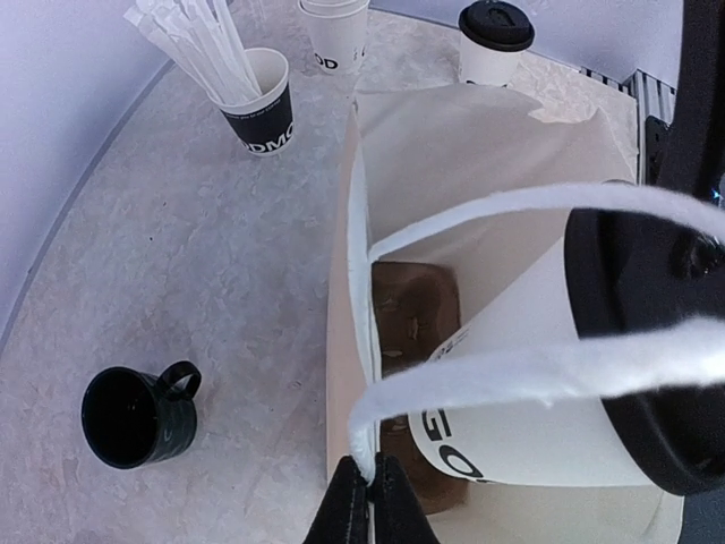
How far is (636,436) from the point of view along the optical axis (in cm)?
6.1

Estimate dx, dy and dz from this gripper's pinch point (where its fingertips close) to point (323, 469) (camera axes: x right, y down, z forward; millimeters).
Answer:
(-39, 133, 249)

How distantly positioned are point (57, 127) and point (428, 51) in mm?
533

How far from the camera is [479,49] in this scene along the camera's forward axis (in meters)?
0.386

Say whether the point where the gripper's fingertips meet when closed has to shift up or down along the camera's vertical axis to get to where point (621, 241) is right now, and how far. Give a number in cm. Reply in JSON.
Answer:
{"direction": "up", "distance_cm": 5.7}

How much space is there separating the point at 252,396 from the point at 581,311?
1.143 ft

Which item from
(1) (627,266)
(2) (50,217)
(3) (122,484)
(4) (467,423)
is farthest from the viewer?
(2) (50,217)

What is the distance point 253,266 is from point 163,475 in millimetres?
243

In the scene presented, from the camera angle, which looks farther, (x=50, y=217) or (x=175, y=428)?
(x=50, y=217)

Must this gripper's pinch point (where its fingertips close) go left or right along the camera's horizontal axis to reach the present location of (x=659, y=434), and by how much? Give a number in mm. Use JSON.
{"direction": "right", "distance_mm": 54}

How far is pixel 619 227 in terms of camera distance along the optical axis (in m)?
0.073

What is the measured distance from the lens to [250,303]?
39.8cm

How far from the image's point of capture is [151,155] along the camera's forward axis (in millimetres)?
470

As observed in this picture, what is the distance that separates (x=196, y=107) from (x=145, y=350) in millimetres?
334

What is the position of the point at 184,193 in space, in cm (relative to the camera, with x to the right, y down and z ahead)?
(-21.7, -9.7, 44.6)

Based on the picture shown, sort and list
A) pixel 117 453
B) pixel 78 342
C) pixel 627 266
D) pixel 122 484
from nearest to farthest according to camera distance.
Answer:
pixel 627 266, pixel 117 453, pixel 122 484, pixel 78 342

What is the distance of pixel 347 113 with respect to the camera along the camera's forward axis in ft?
1.552

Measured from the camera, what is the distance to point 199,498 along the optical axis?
334mm

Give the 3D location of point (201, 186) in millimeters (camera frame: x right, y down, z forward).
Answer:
(-195, -104, 448)

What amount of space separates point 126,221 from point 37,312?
0.587 feet

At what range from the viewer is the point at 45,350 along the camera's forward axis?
1.269 feet

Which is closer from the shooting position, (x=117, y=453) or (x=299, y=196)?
(x=117, y=453)

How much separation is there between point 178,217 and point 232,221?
73 millimetres

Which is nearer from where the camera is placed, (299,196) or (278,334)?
(278,334)

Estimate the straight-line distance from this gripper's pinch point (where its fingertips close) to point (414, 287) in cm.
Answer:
26.1

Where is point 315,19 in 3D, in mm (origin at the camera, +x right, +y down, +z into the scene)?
(-56, -297, 404)

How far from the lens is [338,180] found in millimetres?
441
